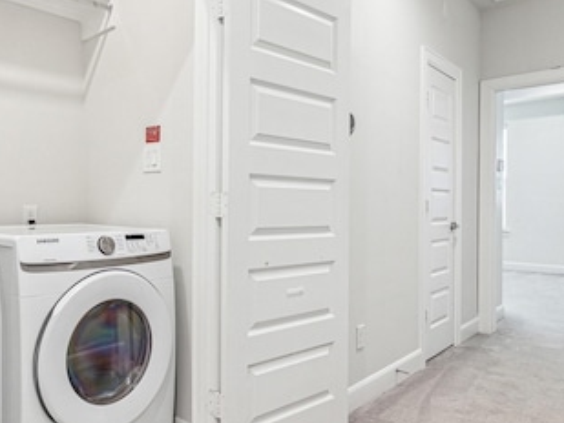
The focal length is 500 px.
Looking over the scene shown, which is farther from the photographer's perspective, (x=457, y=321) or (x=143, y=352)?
(x=457, y=321)

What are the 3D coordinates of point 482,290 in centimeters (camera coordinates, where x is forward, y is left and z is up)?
(454, -154, -63)

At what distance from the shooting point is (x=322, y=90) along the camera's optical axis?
85.6 inches

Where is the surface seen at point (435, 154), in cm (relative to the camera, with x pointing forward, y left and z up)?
(376, -100, 40)

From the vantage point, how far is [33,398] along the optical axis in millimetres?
1473

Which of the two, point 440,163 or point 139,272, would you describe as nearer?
point 139,272

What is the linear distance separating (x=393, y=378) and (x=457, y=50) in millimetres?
2447

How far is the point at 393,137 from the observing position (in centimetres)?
310

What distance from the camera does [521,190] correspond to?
857 cm

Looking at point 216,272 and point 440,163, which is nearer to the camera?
point 216,272

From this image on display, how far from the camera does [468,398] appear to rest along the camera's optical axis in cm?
299

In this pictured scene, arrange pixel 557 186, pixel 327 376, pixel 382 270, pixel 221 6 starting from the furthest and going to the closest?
pixel 557 186 → pixel 382 270 → pixel 327 376 → pixel 221 6

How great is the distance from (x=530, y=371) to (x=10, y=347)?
3204 mm

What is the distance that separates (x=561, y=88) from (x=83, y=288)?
7.52m

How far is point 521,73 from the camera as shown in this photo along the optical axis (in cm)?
442

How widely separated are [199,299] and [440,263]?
7.96 feet

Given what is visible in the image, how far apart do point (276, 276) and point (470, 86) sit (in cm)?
305

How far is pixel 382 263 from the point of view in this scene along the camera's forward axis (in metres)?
2.98

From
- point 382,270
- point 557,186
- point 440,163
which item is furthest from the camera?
point 557,186

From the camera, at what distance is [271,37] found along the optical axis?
1917 mm

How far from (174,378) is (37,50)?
1.71 metres

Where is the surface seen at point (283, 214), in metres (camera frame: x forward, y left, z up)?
(1.99, 0.01, -0.01)

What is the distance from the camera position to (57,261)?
4.99 ft
